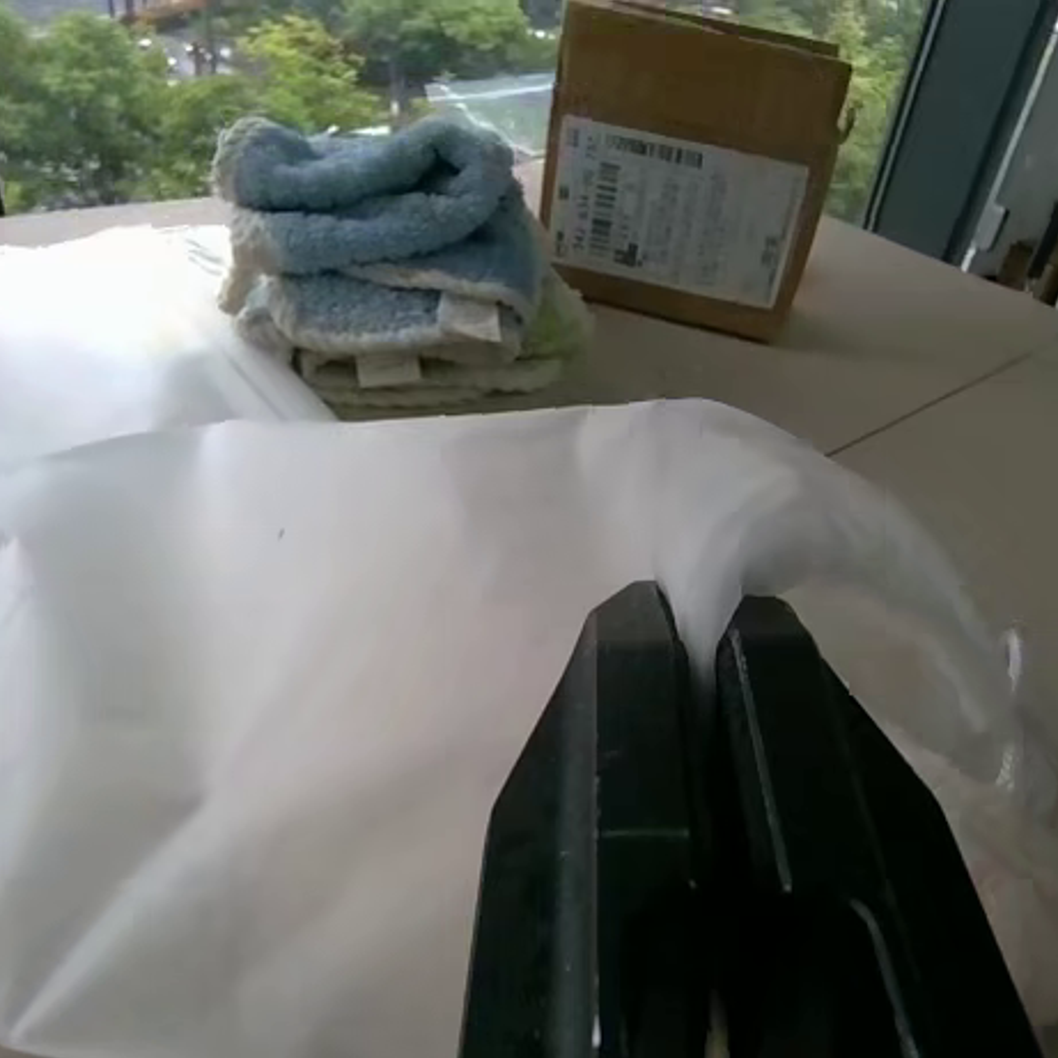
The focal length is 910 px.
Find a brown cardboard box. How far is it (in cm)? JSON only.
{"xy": [691, 145], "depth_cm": 43.2}
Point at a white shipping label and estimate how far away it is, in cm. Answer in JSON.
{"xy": [655, 209], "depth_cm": 45.1}
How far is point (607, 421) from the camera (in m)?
0.13
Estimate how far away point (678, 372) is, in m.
0.43
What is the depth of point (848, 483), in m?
0.12
